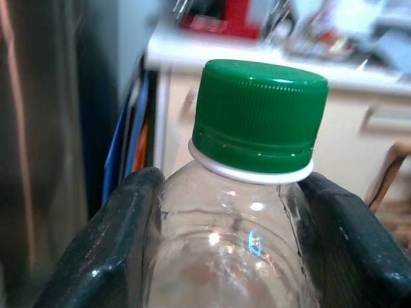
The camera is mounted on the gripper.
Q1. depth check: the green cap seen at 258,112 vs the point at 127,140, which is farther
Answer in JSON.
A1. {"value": "point at 127,140"}

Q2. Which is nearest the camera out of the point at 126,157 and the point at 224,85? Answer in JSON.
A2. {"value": "point at 224,85"}

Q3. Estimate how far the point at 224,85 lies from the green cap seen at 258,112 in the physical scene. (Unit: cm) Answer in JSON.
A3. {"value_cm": 0.9}

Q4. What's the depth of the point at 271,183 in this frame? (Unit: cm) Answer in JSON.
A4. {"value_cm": 6.7}

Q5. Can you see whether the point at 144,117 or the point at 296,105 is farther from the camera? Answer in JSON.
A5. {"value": "point at 144,117"}

